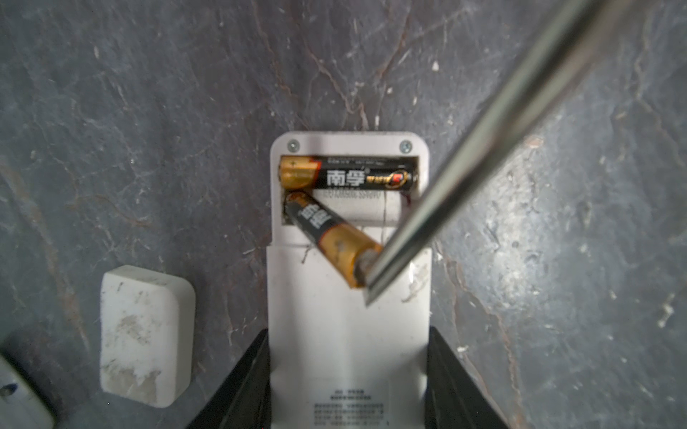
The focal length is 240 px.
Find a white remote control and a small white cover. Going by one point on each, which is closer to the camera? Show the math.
White remote control: at (349, 356), depth ≈ 7.9 cm
Small white cover: at (147, 334), depth ≈ 10.3 cm
Comparison: 7.9 < 10.3
Answer: white remote control
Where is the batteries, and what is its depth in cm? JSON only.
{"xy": [349, 177], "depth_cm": 7.5}
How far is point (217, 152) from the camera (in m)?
0.100
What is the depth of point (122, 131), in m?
0.104
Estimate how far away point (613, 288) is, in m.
0.087
